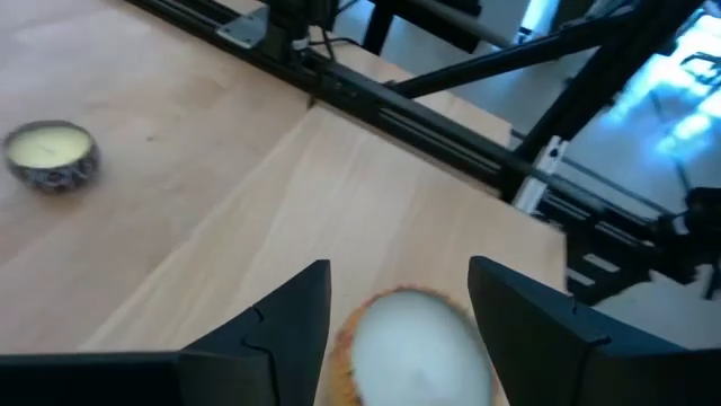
How far apart are the jaw tips and the white tealight located at 49,147 (cm)? Leave out the unit.
Answer: 34.7
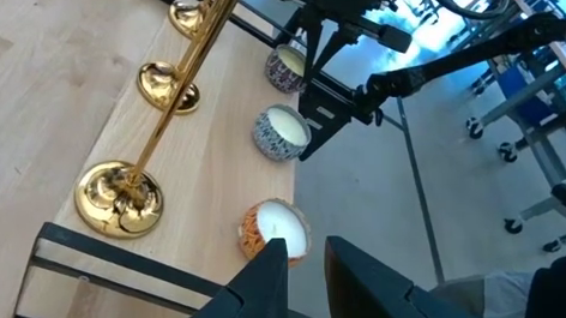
How far apart are the jaw tips and the pale candle located at 285,124 (cm)? Leave out the unit.
Answer: 33.0
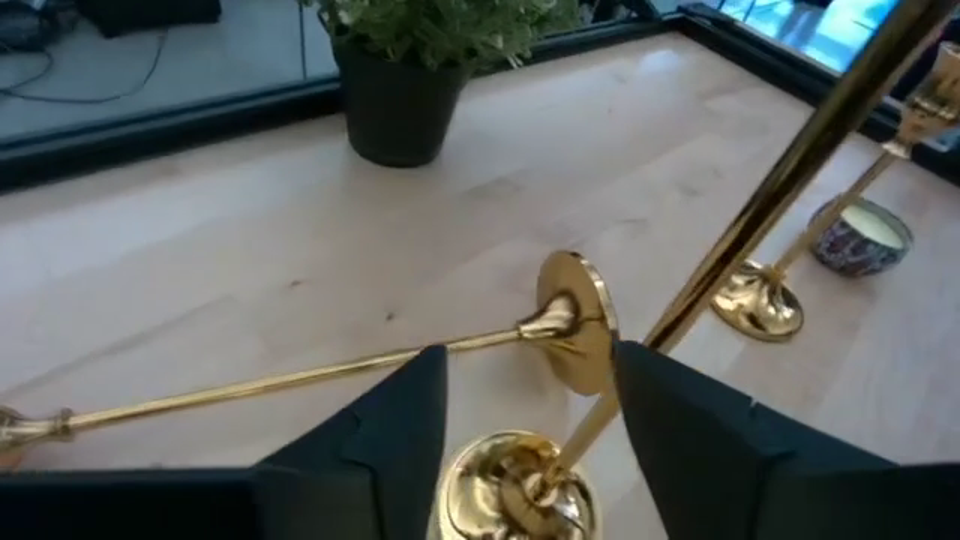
How far apart are the jaw tips and the white tealight (cm)? Leave out the unit.
Answer: 36.9
